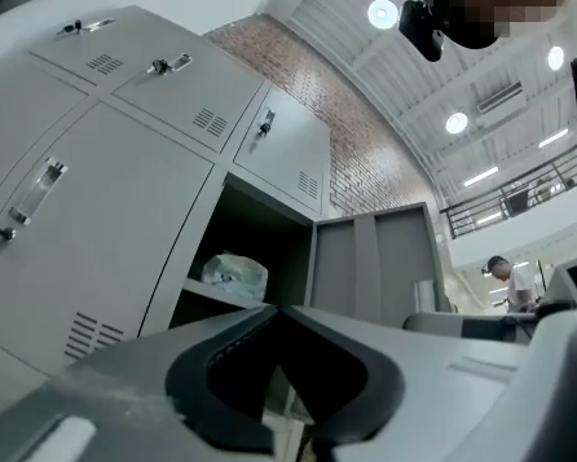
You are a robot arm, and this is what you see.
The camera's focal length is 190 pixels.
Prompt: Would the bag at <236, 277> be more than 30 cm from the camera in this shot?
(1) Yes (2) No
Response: 1

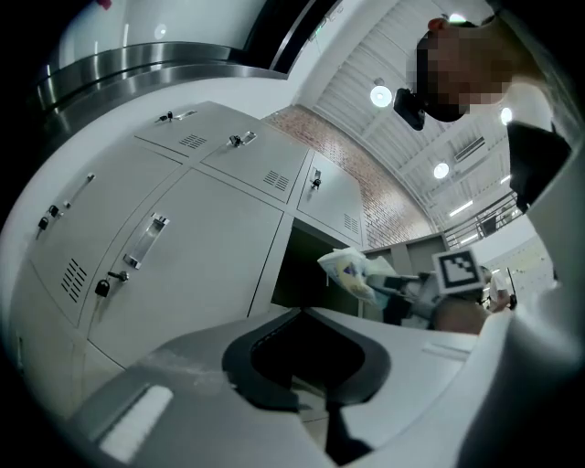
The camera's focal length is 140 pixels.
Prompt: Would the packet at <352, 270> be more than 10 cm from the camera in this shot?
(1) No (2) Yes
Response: 2

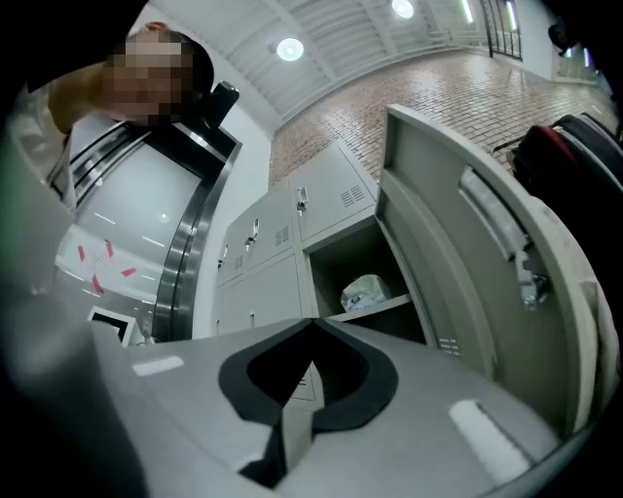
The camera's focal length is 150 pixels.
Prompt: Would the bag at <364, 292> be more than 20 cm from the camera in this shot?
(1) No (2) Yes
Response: 2

